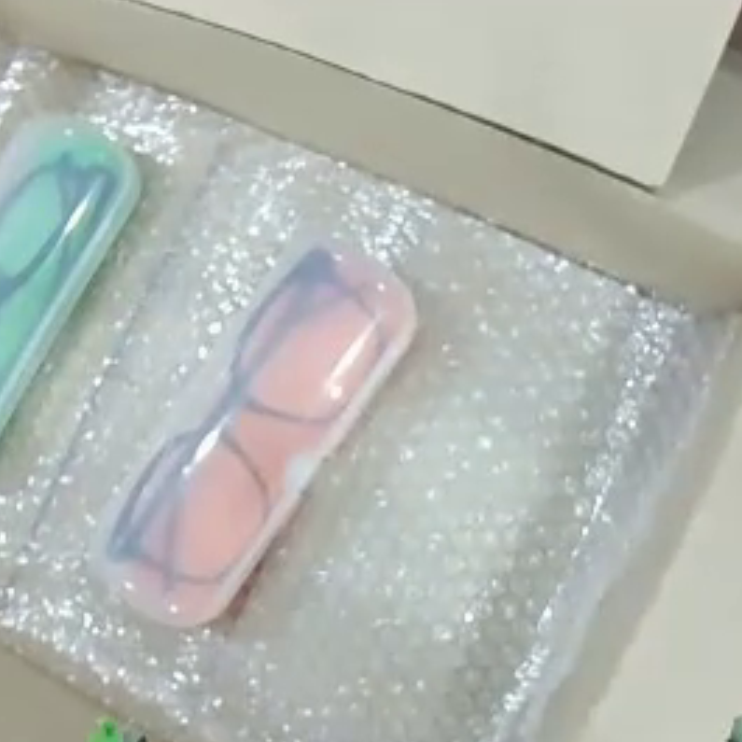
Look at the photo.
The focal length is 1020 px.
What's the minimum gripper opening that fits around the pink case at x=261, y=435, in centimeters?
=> I'd say 5.3 centimeters.
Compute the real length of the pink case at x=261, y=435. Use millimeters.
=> It comes to about 174 millimeters.
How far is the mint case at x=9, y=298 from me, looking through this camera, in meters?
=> Around 0.424 meters.
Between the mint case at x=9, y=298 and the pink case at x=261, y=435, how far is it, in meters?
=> I get 0.133 meters.
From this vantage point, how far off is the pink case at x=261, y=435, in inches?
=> Roughly 16.1 inches from the viewpoint.
